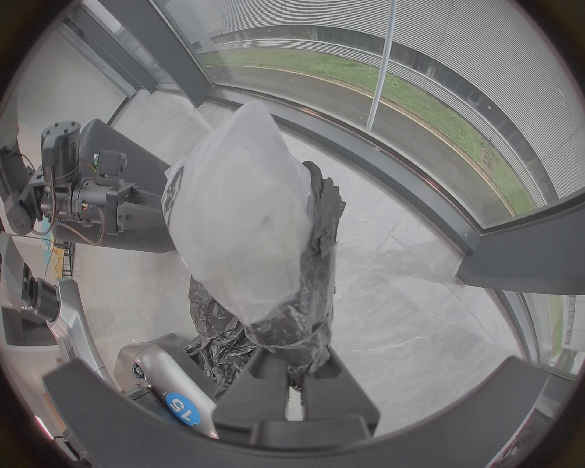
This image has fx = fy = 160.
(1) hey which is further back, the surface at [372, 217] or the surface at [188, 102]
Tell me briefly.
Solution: The surface at [188, 102] is more distant.
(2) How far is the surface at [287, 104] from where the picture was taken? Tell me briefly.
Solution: Approximately 49.8cm.
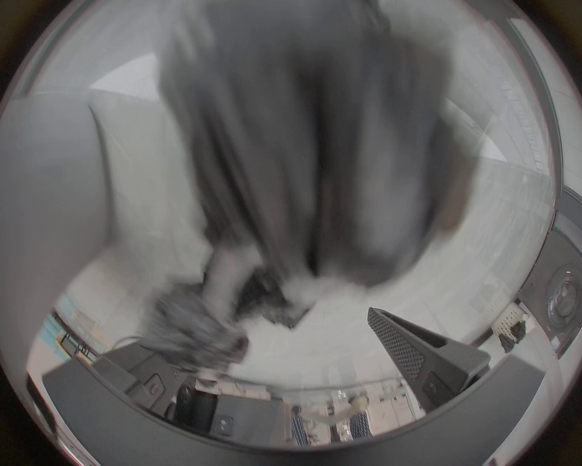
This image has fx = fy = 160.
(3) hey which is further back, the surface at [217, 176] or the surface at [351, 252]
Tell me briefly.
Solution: The surface at [351, 252] is more distant.
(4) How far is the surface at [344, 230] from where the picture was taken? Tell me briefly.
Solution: Approximately 10.7cm.
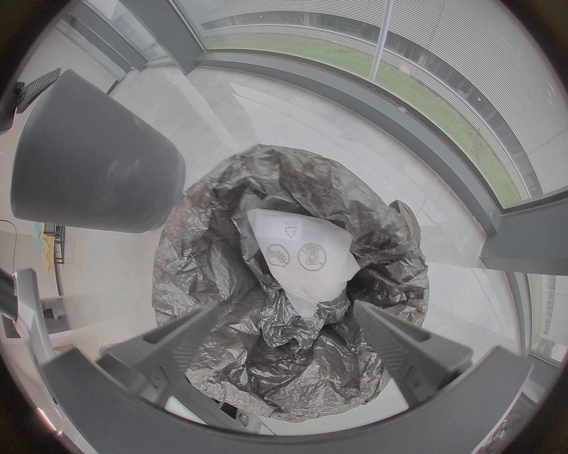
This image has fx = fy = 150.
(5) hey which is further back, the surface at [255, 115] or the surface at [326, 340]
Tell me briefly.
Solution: The surface at [255, 115] is more distant.
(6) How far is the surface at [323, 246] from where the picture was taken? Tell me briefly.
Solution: Approximately 12.9cm.
